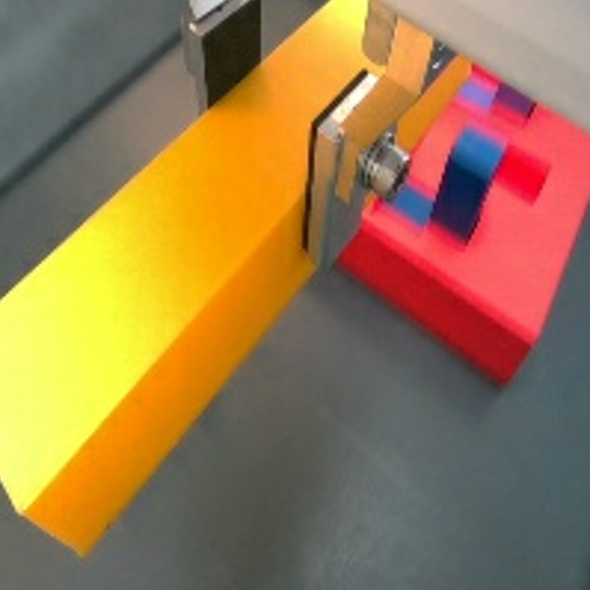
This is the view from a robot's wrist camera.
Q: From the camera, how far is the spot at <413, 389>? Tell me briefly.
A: Approximately 0.368 meters.
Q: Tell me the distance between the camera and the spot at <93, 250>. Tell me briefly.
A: Close to 0.126 meters.
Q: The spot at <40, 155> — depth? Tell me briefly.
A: Estimated at 0.460 meters.
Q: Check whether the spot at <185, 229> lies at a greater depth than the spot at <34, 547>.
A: no
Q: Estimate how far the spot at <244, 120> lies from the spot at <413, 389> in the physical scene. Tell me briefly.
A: Somewhere around 0.261 meters.
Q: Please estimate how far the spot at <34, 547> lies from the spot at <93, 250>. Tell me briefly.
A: Best guess: 0.254 meters.
